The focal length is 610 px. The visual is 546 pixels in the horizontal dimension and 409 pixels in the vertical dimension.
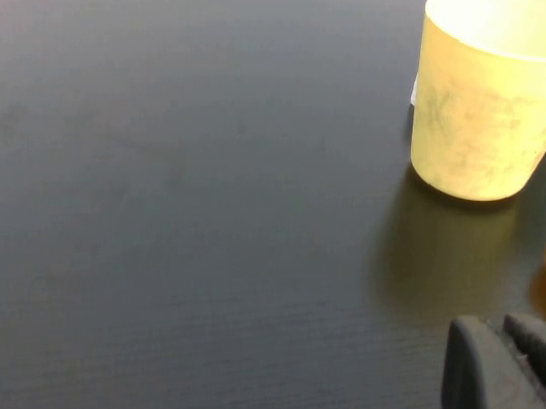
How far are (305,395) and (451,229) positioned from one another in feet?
0.397

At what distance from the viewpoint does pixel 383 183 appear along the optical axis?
327 mm

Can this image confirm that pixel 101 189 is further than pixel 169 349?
Yes

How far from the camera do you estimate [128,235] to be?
285 millimetres

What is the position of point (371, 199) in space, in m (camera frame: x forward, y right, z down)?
(0.316, 0.050, -0.002)

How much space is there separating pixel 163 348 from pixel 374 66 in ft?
0.893

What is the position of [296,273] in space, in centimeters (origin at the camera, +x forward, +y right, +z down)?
(27.1, 1.0, 3.1)

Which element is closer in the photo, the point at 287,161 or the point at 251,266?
the point at 251,266

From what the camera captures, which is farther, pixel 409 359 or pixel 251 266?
pixel 251 266

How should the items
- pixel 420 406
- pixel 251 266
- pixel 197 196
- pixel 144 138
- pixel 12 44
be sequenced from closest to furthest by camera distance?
pixel 420 406 → pixel 251 266 → pixel 197 196 → pixel 144 138 → pixel 12 44

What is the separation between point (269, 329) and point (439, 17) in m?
0.167

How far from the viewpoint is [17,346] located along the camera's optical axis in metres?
0.234

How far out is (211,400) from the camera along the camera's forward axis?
0.724 ft

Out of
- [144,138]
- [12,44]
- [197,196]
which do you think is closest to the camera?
[197,196]

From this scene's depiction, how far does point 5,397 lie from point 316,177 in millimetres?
181

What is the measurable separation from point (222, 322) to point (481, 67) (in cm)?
15.1

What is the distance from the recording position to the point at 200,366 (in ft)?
0.759

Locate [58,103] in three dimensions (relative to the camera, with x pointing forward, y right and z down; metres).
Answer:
(0.373, -0.130, -0.061)

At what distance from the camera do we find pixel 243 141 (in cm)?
35.2

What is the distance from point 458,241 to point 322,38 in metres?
0.227

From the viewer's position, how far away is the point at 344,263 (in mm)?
278

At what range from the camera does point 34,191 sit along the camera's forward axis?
0.306 m

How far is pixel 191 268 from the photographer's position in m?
0.271
